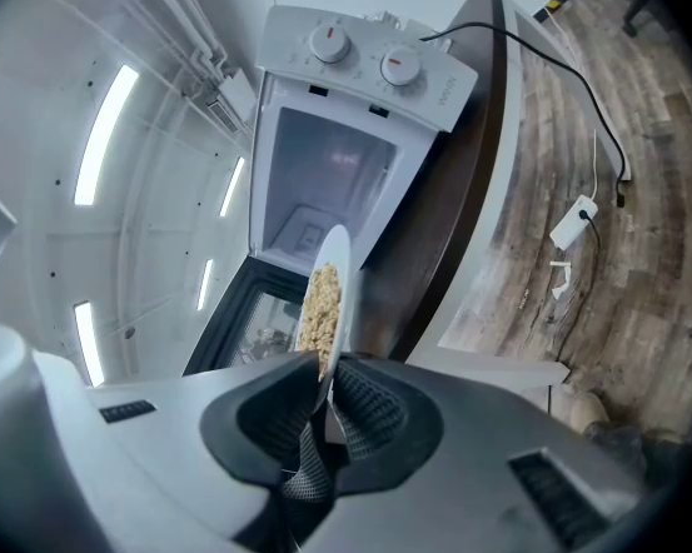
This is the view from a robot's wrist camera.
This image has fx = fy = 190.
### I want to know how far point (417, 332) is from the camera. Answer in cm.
The camera is 20.3 cm from point (417, 332).

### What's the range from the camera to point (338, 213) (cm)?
I'd estimate 57.9 cm.

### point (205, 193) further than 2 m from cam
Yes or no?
yes

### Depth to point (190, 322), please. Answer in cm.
Roughly 388.7 cm from the viewpoint.

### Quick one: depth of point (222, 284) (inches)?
I'd estimate 173.5 in.

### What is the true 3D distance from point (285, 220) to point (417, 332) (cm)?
About 41.5 cm apart.

